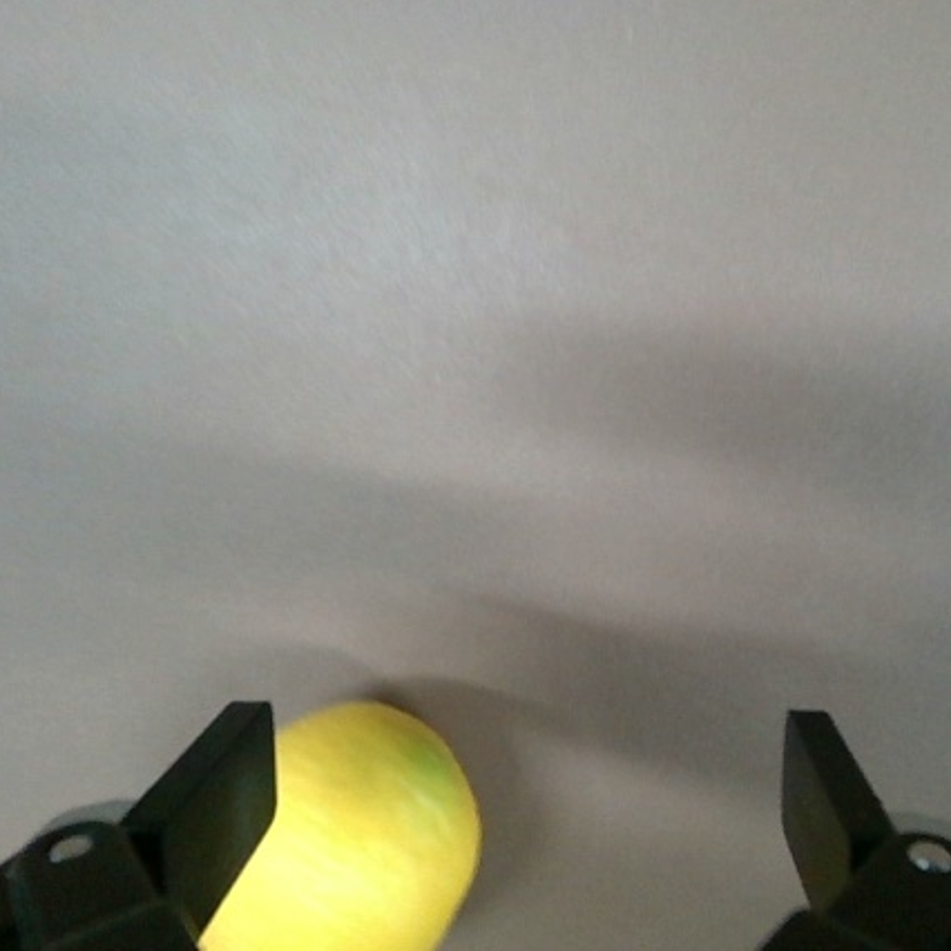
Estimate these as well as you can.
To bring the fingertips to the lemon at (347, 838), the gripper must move 0.038m to the left, 0.023m down and 0.010m forward.
